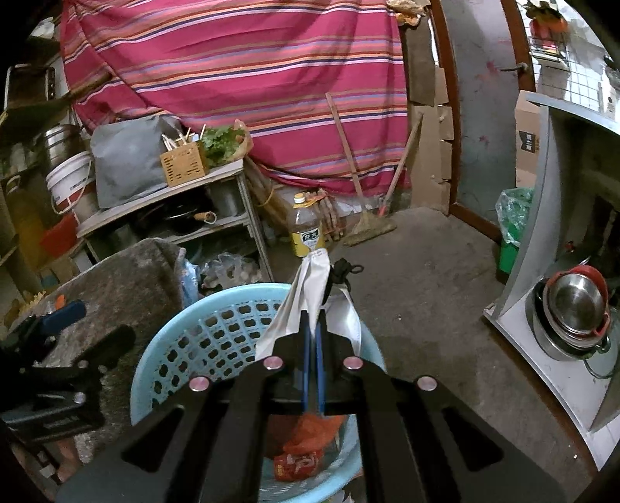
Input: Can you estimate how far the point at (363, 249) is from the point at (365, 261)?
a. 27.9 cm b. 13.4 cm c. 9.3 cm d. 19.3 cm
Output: c
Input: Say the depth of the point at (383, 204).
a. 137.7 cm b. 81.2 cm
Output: a
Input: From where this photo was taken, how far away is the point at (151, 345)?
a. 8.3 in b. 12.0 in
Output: a
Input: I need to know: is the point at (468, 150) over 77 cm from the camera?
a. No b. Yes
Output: b
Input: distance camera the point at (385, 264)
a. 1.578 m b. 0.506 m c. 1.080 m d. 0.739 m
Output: c
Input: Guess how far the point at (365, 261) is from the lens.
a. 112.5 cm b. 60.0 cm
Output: a
